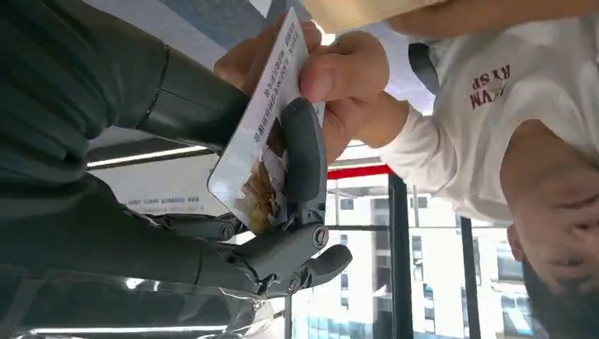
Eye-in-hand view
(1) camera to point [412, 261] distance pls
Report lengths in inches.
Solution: approx. 112 inches
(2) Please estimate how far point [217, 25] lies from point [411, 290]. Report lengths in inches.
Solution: approx. 103 inches
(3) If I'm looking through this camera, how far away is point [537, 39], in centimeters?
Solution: approx. 53 centimeters
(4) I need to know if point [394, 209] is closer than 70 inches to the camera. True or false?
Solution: false
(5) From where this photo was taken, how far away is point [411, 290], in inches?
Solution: approx. 109 inches
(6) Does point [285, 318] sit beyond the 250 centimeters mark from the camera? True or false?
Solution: true
